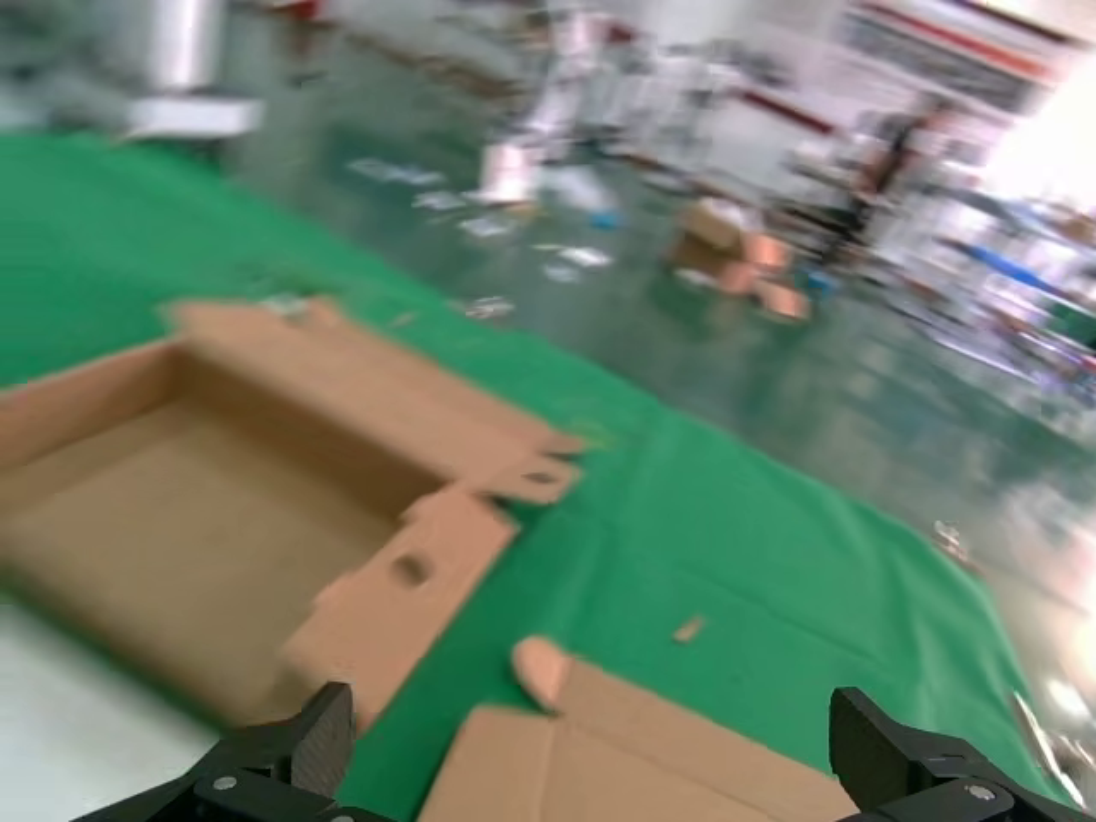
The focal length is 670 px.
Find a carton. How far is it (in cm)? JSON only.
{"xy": [249, 497], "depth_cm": 42.7}
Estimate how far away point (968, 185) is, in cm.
489.1
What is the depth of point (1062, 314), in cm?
473.1
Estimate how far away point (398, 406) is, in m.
0.541
